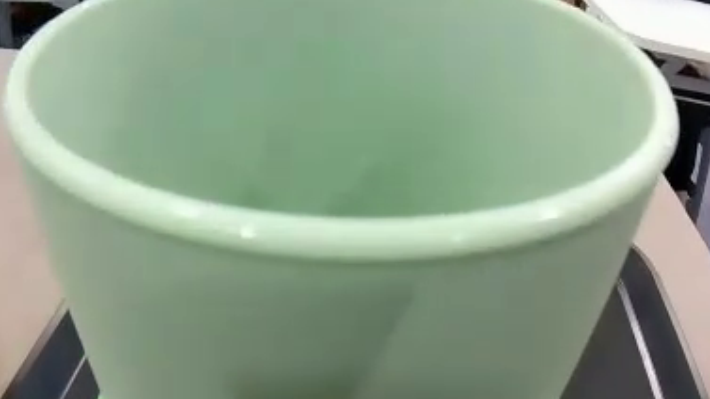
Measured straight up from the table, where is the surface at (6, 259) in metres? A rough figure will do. 0.00 m.
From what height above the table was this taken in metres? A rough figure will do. 0.20 m.
